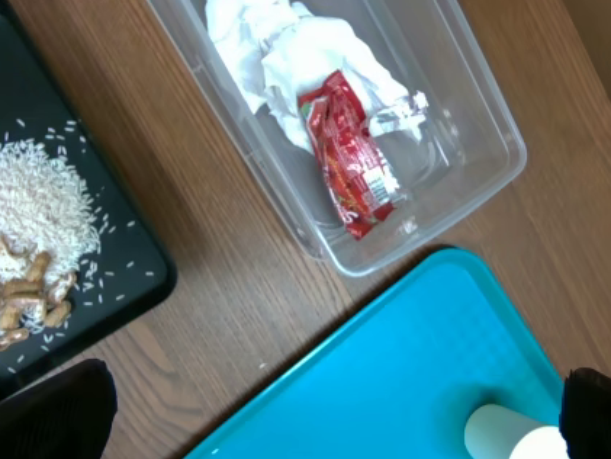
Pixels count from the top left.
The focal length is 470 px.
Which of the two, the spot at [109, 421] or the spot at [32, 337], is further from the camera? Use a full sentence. Of the spot at [109, 421] and the spot at [32, 337], the camera is farther from the spot at [32, 337].
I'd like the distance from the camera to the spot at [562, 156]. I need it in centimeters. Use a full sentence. The camera sees the spot at [562, 156] at a depth of 49 cm.
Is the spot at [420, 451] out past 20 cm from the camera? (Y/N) Y
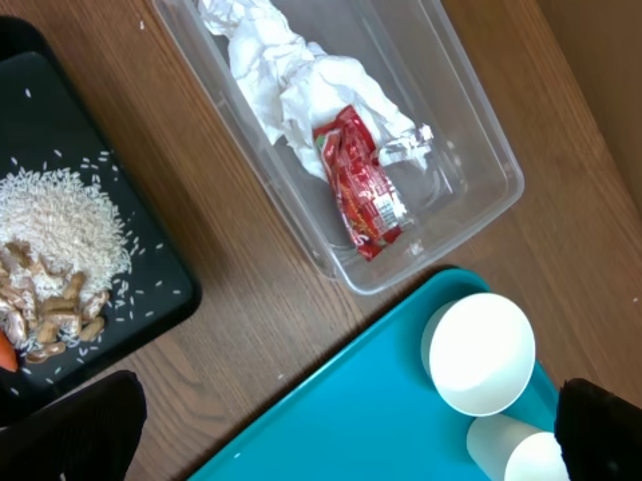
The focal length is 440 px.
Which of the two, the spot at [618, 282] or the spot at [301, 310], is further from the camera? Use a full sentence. Of the spot at [618, 282] and the spot at [301, 310], the camera is farther from the spot at [618, 282].
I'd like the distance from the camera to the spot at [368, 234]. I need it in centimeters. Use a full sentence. The camera sees the spot at [368, 234] at a depth of 41 cm.
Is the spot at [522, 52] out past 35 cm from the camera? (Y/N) Y
